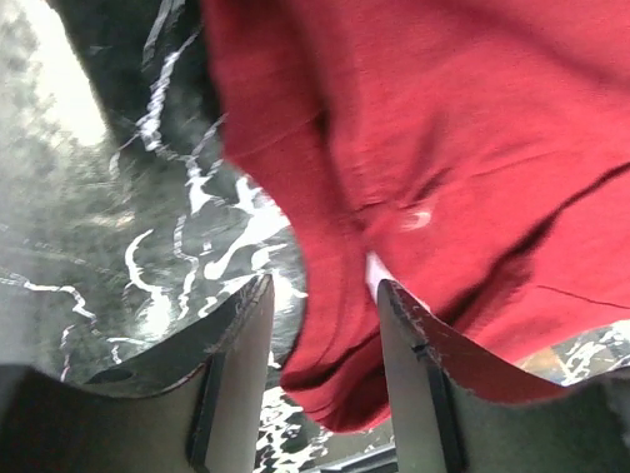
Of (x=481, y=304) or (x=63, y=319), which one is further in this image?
(x=481, y=304)

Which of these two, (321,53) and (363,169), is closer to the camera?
(321,53)

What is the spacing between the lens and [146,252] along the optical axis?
154mm

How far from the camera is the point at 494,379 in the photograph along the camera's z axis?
7.3 cm

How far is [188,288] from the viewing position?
173 mm

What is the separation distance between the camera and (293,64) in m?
0.113

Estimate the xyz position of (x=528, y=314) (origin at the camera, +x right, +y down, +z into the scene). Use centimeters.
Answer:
(10.4, 3.8, 23.4)

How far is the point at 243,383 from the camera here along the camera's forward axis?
3.84 inches

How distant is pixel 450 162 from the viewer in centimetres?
14.5

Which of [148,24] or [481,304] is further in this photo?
[481,304]

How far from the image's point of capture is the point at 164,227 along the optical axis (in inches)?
5.84

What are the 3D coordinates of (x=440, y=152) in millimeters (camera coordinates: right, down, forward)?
(37, -25, 141)

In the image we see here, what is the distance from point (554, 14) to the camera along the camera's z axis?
131 millimetres

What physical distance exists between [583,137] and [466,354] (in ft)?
0.374

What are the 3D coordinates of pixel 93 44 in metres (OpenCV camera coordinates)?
(-0.047, -0.041, 0.103)

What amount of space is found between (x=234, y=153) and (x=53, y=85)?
0.143 feet

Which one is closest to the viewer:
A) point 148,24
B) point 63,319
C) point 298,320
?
point 148,24

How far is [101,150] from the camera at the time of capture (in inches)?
4.84

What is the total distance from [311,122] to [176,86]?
0.112 feet

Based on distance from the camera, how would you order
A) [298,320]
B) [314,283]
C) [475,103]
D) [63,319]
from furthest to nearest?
[298,320]
[314,283]
[63,319]
[475,103]

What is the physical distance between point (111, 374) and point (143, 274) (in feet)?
0.299

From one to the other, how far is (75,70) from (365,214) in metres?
0.087

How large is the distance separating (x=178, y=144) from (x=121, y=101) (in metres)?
0.018
